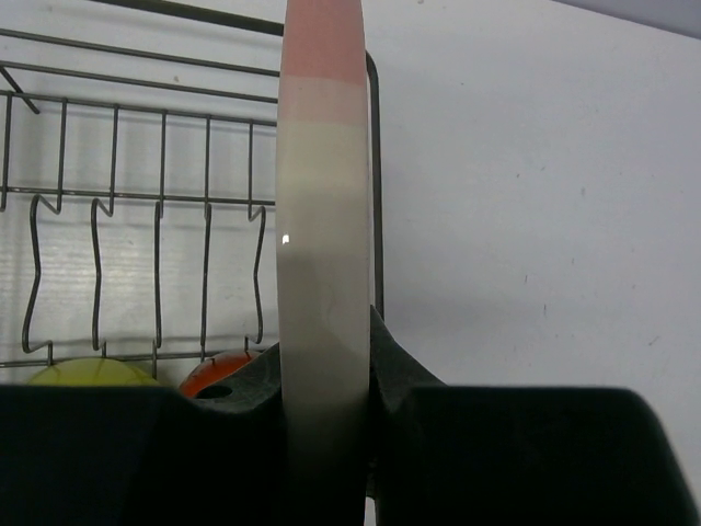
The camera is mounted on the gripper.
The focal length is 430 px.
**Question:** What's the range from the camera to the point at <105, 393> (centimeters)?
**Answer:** 3.4cm

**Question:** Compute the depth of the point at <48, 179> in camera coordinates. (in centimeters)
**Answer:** 29.6cm

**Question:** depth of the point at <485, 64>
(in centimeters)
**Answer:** 42.4cm

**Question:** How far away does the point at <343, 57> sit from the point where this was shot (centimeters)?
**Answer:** 8.1cm

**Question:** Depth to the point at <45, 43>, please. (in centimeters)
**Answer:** 30.2cm

